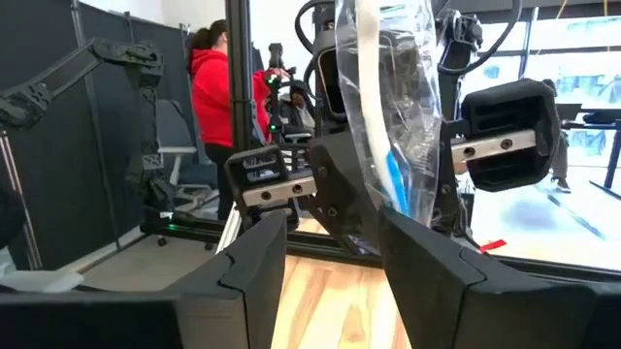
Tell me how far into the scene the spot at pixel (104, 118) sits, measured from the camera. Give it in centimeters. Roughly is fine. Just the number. 231
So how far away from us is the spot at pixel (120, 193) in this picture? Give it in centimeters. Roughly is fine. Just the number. 247
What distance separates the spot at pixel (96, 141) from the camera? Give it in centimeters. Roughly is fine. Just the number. 227
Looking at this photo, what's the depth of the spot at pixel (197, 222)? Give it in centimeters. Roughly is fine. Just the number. 72
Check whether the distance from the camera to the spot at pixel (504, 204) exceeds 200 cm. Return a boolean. True
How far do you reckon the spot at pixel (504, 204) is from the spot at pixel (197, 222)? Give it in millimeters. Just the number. 3109
